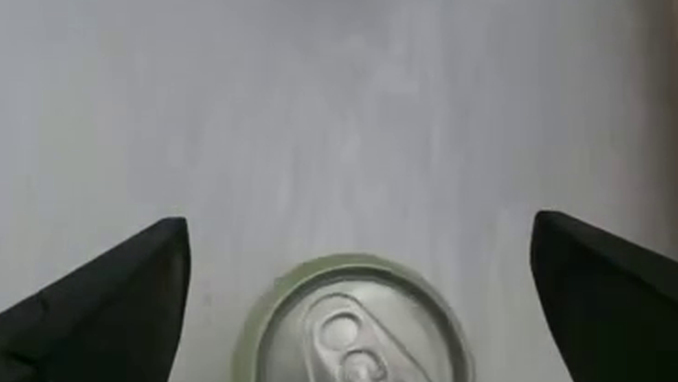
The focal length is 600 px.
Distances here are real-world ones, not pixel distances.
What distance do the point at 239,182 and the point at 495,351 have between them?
0.144m

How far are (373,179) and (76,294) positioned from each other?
0.776 feet

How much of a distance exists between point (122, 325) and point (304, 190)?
22.5 cm

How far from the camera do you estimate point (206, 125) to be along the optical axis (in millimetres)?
302

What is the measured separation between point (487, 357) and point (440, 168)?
93 millimetres

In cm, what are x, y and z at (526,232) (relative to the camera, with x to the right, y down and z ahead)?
(9.2, 2.0, 30.2)

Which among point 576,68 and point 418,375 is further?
point 576,68

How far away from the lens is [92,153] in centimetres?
29.1

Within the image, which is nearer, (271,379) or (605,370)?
(605,370)

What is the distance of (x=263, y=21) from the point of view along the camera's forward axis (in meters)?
0.325

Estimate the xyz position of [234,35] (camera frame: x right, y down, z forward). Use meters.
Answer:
(-0.058, -0.086, 0.320)

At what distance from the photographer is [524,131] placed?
32.0 cm

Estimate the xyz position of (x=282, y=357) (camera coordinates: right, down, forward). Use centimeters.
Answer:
(-1.5, 4.3, 15.5)

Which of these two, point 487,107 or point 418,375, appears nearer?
point 418,375

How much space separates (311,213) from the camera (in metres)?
0.293

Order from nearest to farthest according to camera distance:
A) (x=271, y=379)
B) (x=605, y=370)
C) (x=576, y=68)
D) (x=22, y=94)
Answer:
1. (x=605, y=370)
2. (x=271, y=379)
3. (x=22, y=94)
4. (x=576, y=68)

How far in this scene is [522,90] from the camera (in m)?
0.328

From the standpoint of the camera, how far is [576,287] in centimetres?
9.8

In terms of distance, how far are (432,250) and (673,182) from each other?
5.32 inches

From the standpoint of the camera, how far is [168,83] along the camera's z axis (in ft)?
1.008

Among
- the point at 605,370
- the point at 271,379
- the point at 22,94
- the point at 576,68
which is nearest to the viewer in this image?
the point at 605,370

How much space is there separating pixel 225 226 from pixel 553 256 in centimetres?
20.4

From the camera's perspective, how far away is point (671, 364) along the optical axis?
78mm
